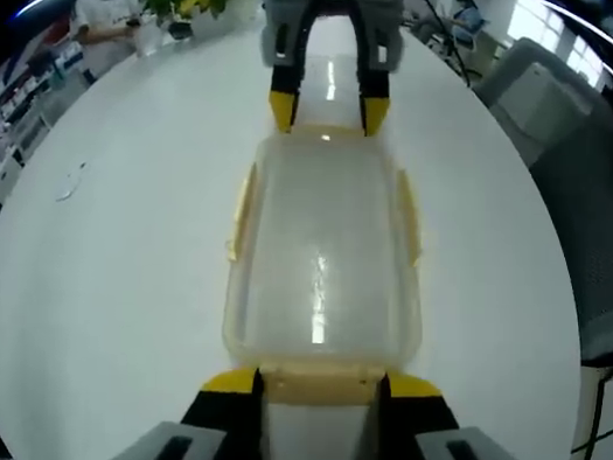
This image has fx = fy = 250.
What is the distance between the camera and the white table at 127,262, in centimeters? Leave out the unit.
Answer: 15.6
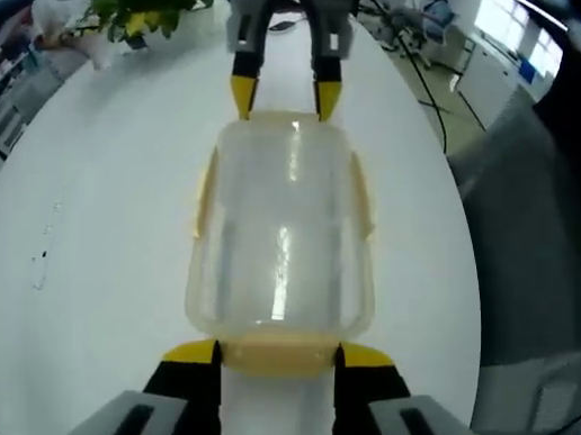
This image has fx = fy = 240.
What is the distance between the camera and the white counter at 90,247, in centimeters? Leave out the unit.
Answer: 21.4
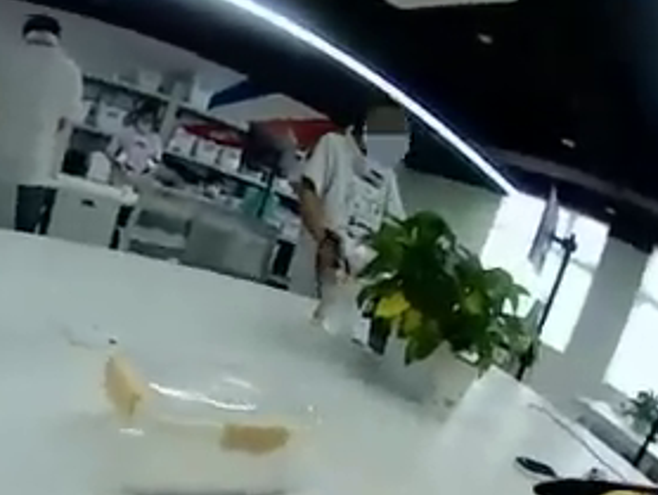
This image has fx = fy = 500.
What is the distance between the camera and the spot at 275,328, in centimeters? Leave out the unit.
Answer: 98.2
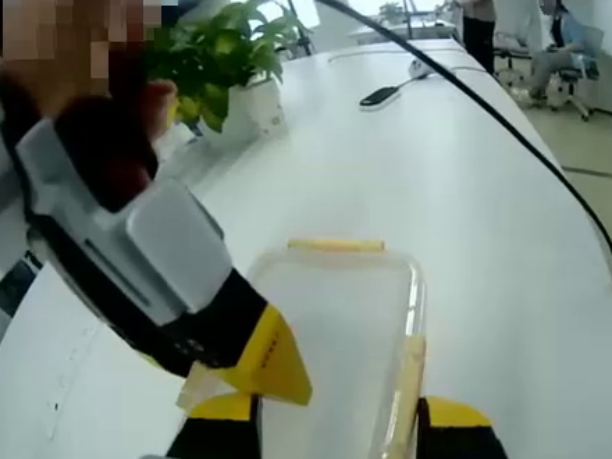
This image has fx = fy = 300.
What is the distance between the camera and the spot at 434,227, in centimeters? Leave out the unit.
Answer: 25.8
